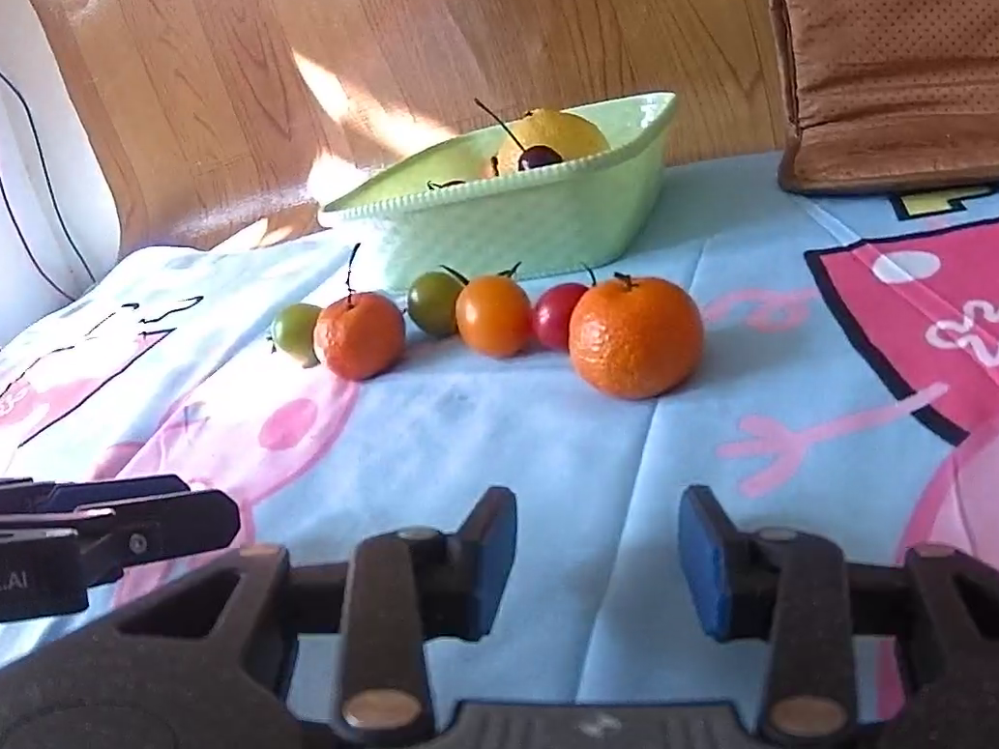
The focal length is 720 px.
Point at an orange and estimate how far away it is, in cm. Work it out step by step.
Location: (635, 334)
Opposite edges: (570, 331), (702, 344)
Apparent size = √((702 - 570)² + (344 - 331)²) = 133 px
Physical size ≈ 4.1 cm
Distance = focal length × physical size / apparent size = 720 × 4.1 / 133 = 22.2 cm
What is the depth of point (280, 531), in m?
0.213
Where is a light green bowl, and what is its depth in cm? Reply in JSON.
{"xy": [565, 216], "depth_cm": 31.4}
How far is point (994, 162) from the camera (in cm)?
29.7
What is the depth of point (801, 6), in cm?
41.8
